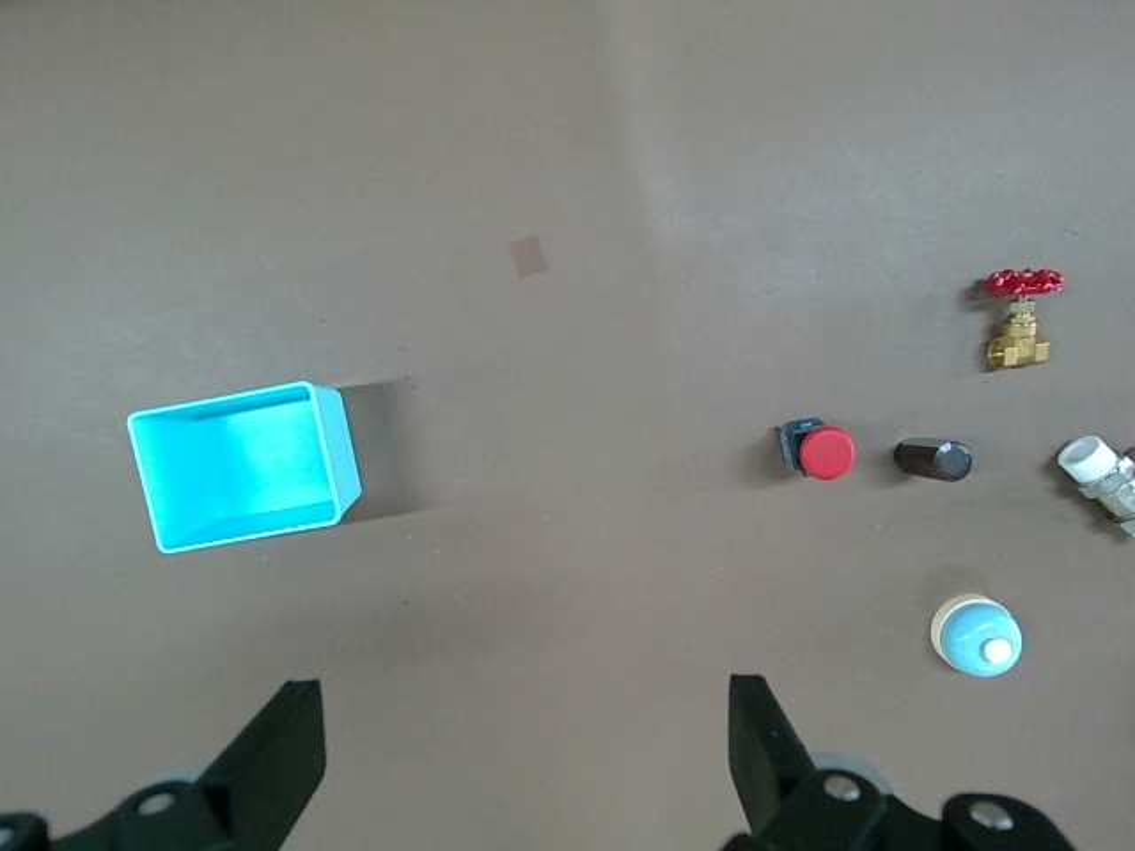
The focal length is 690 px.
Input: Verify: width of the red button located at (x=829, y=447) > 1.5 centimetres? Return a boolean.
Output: True
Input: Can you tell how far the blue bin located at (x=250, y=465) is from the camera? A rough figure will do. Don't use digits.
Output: Fifty-eight centimetres
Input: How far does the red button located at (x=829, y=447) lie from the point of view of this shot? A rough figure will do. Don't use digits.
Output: Forty-eight centimetres
